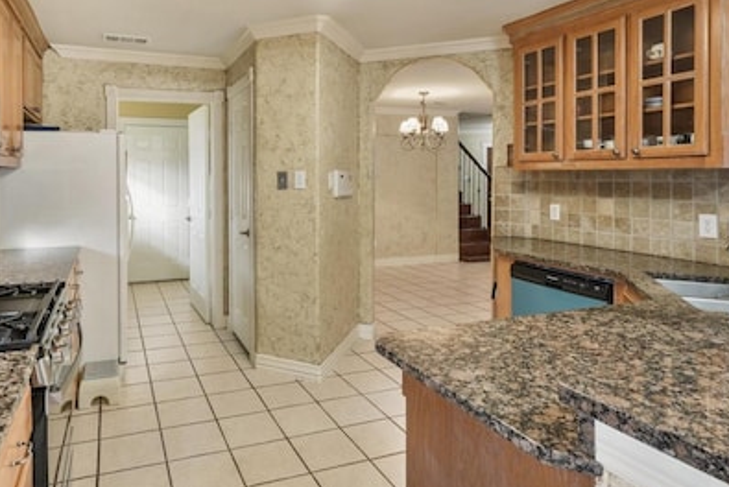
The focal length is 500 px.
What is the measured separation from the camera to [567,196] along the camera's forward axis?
342cm

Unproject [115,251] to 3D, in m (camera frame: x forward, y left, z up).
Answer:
(2.80, 1.51, -0.05)

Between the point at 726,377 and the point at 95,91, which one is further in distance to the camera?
the point at 95,91

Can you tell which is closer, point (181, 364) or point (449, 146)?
point (181, 364)

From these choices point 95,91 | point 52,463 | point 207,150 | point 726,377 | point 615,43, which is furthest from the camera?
point 207,150

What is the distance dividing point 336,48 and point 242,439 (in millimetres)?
2456

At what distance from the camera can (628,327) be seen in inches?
51.5

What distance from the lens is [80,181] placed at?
2680 mm

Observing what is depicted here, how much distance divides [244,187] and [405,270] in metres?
3.93

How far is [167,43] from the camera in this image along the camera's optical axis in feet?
10.7

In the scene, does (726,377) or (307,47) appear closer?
(726,377)

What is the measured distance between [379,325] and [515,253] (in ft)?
5.70

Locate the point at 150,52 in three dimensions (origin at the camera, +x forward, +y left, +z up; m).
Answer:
(3.44, 1.65, 1.47)

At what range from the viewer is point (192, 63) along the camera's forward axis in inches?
145

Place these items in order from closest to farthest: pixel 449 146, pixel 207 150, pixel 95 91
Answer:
pixel 95 91 < pixel 207 150 < pixel 449 146

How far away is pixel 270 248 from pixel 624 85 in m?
2.16

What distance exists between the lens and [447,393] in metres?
1.04

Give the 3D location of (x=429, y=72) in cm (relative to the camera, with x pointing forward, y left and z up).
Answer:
(499, -61, 173)

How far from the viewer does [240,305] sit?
12.1ft

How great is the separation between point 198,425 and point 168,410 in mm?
250

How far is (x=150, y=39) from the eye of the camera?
3140 millimetres

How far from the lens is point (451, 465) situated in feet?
3.88

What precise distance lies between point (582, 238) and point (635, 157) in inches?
29.8
